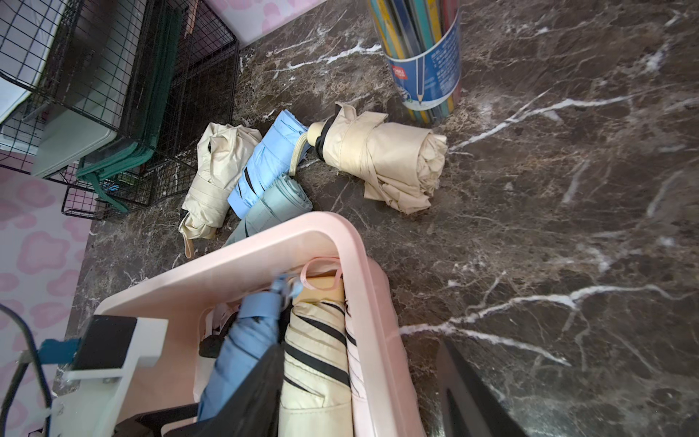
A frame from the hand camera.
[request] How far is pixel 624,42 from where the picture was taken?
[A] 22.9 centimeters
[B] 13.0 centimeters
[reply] [A]
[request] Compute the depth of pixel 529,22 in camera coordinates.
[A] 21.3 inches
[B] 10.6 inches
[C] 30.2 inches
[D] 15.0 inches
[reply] [B]
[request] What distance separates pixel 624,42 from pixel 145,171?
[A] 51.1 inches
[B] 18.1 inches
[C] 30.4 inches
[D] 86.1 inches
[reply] [C]
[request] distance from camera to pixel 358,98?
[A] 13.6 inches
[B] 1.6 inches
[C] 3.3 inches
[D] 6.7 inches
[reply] [A]
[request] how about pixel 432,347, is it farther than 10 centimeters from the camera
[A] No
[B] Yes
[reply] [B]
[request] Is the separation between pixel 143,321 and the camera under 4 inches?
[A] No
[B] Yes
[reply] [A]
